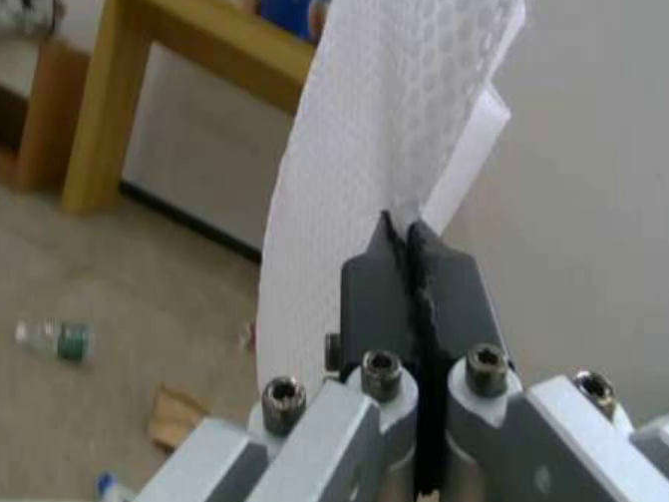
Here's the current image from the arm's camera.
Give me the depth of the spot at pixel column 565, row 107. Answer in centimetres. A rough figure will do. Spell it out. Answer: two hundred eleven centimetres
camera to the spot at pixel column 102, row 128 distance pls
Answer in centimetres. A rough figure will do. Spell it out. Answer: one hundred ninety-three centimetres
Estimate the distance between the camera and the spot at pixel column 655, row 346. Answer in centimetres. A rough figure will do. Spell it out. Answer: two hundred twenty-three centimetres
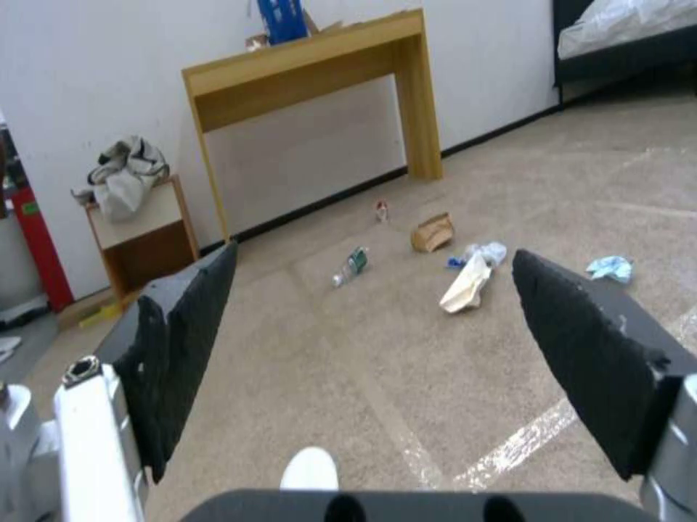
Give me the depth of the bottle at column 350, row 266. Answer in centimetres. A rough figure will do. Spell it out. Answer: one hundred thirty-nine centimetres
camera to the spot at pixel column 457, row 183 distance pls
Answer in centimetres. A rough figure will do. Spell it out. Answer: two hundred nine centimetres
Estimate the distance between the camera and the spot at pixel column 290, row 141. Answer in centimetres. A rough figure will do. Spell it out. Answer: two hundred thirty-nine centimetres
